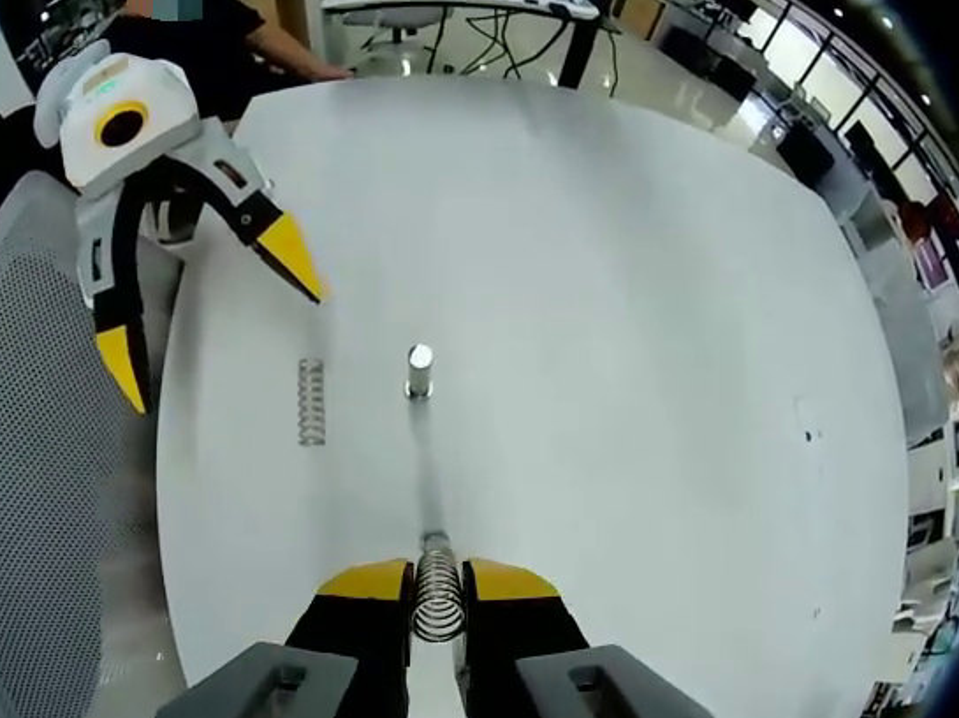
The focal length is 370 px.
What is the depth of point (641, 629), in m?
0.190
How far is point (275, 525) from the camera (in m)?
0.203
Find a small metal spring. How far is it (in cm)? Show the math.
Pixel: (310, 370)
Endpoints: (311, 359), (311, 446)
Size in the image = 446 - 359 = 87 px
True size ≈ 5.5 cm
Distance from the camera = focal length × true size / size in the image = 370 × 5.5 / 87 = 23.4 cm
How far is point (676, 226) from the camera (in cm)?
28.4
